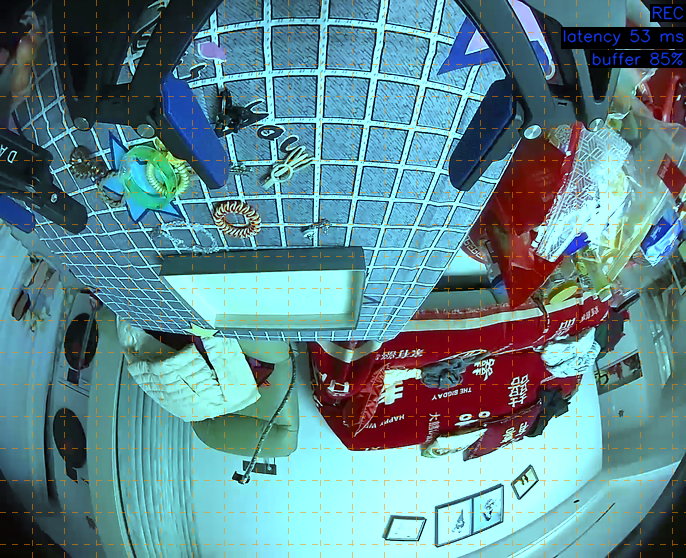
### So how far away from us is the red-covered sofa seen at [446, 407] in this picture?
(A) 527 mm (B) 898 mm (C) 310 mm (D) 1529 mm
D

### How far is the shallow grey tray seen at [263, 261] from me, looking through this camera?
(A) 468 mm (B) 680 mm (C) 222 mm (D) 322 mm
D

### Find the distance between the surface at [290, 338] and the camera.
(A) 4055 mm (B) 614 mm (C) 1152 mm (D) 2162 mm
B

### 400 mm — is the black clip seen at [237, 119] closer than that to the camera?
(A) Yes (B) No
A

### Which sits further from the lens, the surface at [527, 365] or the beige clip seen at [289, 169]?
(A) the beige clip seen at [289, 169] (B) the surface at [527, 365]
B

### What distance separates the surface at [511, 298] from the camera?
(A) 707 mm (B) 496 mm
B

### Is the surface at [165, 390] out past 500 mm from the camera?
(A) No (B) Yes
B

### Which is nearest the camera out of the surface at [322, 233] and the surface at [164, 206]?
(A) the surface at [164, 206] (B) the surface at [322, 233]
A

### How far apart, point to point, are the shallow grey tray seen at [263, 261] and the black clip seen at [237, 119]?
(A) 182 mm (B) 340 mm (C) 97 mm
A

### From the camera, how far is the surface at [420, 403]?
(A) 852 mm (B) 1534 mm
B

